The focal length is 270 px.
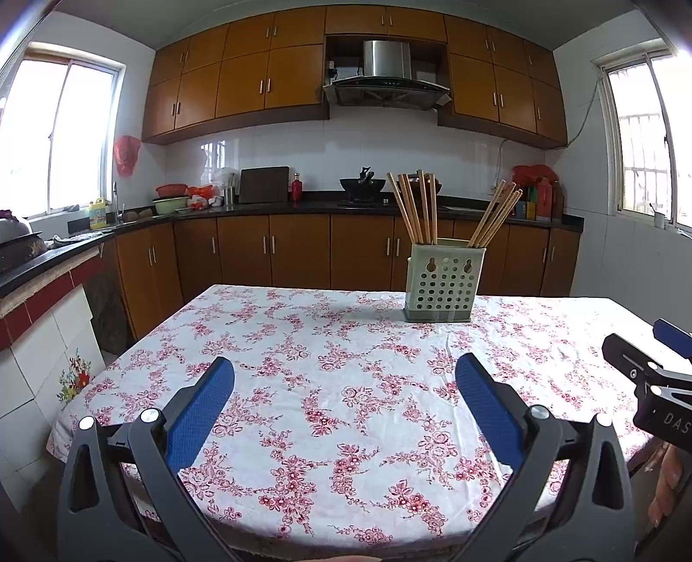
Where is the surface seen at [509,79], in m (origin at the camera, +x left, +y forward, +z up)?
(-1.248, 1.296, 1.533)

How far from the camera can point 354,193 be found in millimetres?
1696

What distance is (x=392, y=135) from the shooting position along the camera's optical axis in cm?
185.7

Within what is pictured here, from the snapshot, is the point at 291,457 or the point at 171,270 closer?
the point at 291,457

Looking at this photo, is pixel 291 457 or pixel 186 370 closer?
pixel 291 457

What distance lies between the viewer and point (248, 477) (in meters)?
0.169

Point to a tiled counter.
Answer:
(40, 281)

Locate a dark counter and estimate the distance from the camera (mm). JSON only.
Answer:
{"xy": [303, 208], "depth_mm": 1534}

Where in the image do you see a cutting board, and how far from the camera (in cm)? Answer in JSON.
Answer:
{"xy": [264, 185], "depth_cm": 195.2}

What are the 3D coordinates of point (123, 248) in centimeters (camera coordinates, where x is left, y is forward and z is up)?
(126.3, 112.2, 18.6)

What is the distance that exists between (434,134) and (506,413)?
2.244 meters

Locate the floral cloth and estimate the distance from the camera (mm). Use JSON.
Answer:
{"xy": [329, 389], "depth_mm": 292}

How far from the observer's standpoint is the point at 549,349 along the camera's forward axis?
13.58 inches

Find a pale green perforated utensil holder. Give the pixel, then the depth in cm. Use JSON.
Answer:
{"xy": [442, 283], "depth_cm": 43.8}

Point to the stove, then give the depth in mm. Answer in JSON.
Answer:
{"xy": [360, 204], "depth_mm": 1628}

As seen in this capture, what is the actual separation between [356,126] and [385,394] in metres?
2.063

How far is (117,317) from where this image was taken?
44.68 inches

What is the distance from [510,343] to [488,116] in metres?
1.807

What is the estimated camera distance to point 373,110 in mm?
1800

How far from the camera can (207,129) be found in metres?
1.747

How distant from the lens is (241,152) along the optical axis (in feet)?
6.396

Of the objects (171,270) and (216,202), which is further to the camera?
(216,202)

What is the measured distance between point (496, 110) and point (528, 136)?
410 millimetres
